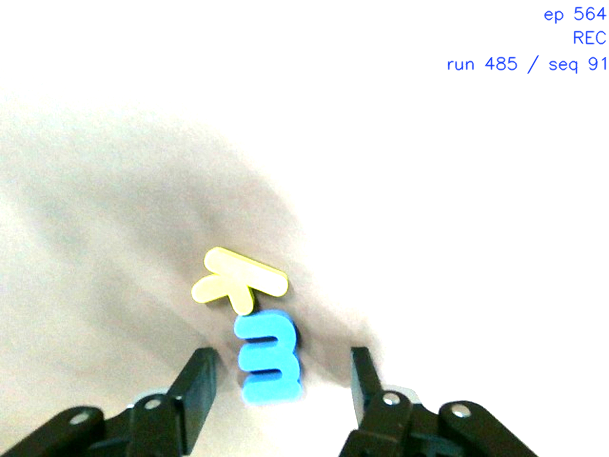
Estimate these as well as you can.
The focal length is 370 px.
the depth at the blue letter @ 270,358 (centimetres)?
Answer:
approx. 14.4 centimeters
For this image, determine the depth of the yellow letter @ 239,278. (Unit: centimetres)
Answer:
approx. 14.2 centimeters
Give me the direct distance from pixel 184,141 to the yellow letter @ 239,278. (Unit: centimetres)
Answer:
approx. 5.8 centimeters
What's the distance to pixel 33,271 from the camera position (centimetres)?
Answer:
approx. 14.6 centimeters
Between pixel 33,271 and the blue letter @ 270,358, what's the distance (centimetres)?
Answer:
approx. 10.1 centimeters
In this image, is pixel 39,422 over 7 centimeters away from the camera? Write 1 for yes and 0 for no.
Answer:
1
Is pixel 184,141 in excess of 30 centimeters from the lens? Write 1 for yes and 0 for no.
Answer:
0
